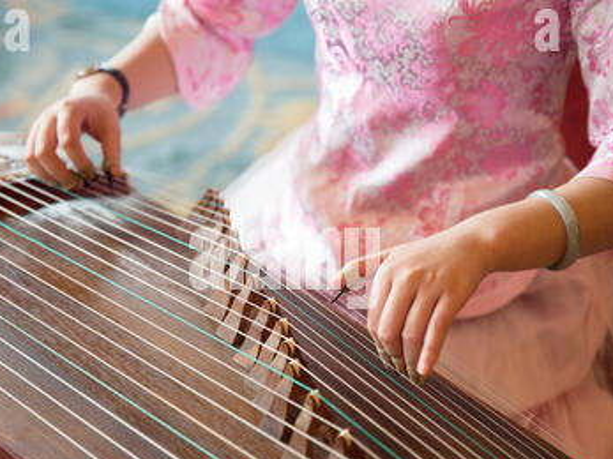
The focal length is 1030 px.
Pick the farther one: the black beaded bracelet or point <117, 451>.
The black beaded bracelet.
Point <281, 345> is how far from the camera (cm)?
Roughly 84.6 cm.
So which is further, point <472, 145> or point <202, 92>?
Point <202, 92>.
